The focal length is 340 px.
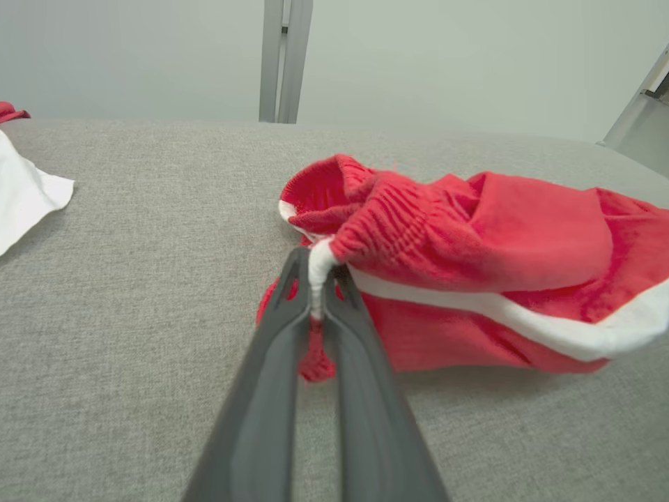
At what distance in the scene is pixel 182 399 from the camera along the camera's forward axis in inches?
5.51

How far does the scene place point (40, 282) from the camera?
16.0cm

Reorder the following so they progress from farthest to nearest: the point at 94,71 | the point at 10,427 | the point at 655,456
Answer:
the point at 94,71, the point at 655,456, the point at 10,427

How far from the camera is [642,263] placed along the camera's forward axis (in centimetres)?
18.0

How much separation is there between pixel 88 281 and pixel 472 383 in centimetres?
20.4

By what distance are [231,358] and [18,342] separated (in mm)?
96

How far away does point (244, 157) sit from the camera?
0.29 m

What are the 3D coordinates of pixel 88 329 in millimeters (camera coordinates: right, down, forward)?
(-115, 37, 150)

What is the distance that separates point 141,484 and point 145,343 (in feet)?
0.19

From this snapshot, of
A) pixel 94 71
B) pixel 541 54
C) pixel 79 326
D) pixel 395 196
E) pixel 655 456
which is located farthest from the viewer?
pixel 541 54

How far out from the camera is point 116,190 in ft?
0.73

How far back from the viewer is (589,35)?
77.2 centimetres

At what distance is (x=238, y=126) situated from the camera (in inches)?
14.05

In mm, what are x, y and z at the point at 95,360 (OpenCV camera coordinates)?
(-106, 49, 141)

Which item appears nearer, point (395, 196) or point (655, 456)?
point (395, 196)

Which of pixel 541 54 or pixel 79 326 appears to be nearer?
pixel 79 326

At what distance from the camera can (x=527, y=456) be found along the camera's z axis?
0.528 feet

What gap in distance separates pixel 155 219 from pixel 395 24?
24.36 inches

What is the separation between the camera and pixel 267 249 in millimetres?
210

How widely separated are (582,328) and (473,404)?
0.196ft

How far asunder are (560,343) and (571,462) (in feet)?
0.23

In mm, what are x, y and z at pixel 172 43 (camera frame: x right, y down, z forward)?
(-271, -349, 532)

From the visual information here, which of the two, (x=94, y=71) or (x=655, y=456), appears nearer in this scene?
(x=655, y=456)
